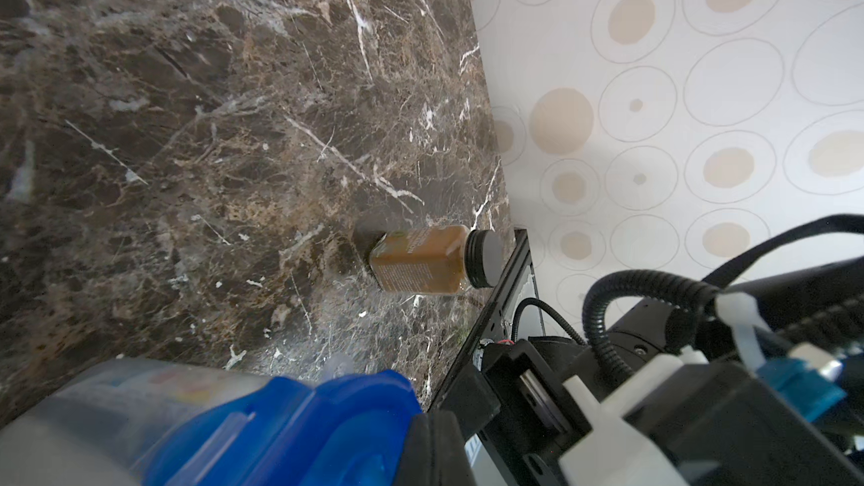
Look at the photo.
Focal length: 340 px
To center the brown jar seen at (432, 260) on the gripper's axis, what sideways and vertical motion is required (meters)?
You'd move 0.002 m to the right and 0.042 m down.

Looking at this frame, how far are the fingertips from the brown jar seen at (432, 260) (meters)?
Close to 0.168 m.

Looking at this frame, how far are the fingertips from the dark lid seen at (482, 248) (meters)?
Close to 0.160 m.

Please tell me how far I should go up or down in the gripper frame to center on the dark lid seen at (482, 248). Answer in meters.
The up/down offset of the dark lid seen at (482, 248) from the tool axis, in the tool frame, is 0.026 m down.

